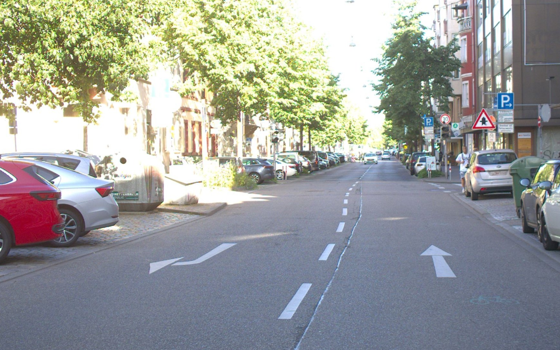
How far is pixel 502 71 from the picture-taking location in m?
72.1

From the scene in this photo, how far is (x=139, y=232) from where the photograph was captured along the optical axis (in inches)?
862

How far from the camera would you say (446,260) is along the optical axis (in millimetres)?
16161

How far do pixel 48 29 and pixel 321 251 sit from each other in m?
9.12

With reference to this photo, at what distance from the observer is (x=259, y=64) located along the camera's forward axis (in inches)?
2293

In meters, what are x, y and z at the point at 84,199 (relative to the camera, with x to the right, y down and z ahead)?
(-3.20, 0.39, 17.99)

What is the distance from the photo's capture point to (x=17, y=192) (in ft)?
49.3

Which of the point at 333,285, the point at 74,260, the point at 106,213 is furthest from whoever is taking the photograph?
the point at 106,213

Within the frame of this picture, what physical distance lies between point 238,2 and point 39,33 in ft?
79.2

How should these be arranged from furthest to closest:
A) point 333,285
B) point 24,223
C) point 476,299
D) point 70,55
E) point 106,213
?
1. point 70,55
2. point 106,213
3. point 24,223
4. point 333,285
5. point 476,299

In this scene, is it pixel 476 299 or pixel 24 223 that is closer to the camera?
pixel 476 299

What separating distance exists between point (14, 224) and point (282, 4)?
4810 centimetres

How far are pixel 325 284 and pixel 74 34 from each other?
46.9 ft

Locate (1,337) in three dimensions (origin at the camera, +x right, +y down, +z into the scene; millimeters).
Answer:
(-2322, 1347, 9180)

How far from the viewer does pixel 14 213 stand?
49.1 feet

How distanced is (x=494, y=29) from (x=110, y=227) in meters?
63.3

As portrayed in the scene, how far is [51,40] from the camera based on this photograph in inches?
1003

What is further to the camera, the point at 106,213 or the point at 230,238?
the point at 230,238

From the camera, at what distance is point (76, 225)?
1796cm

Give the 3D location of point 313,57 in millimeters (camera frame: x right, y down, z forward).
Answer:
(2260, -7781, 73682)

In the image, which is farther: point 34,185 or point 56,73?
point 56,73

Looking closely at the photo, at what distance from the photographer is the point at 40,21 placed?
23449mm

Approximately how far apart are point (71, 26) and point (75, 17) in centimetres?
109
